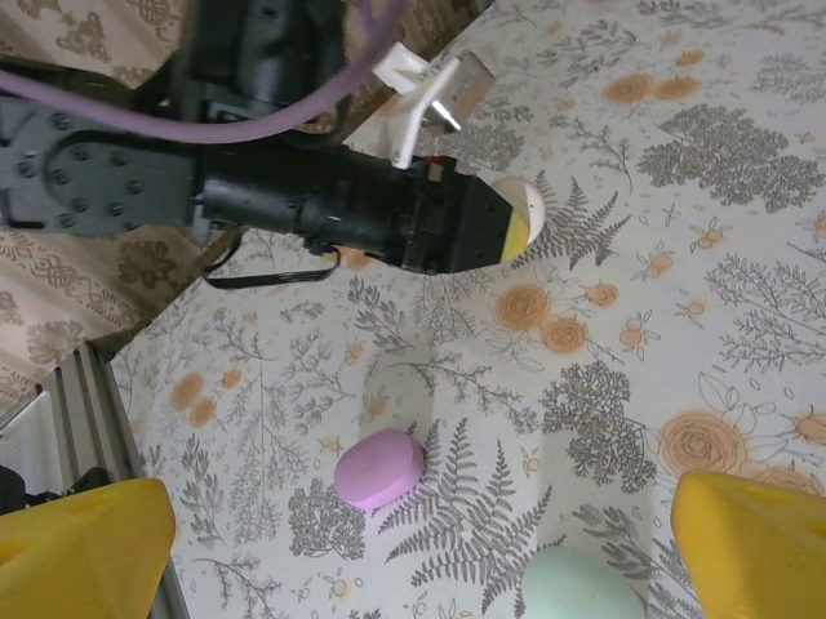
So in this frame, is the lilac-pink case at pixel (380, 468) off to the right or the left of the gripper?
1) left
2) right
1
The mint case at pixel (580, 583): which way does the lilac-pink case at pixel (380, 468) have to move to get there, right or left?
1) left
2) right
2
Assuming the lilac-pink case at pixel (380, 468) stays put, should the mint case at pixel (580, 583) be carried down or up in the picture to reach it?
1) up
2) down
1
